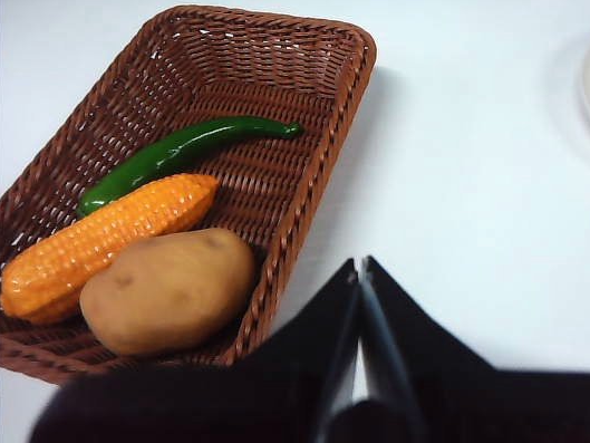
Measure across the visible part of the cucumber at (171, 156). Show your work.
Real span ~ 13.7 cm
Edge pixels: (86, 189), (272, 119)
Apparent span = sqrt((272 - 86)**2 + (189 - 119)**2) = 199 px
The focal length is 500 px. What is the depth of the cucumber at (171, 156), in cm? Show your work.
Depth = focal length * real span / apparent span = 500 * 13.7 / 199 = 34.4 cm
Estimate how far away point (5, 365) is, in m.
0.249
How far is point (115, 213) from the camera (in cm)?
31.0
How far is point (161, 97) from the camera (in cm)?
41.2
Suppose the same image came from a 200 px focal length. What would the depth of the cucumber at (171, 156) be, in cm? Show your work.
Depth = focal length * real span / apparent span = 200 * 13.7 / 199 = 13.8 cm
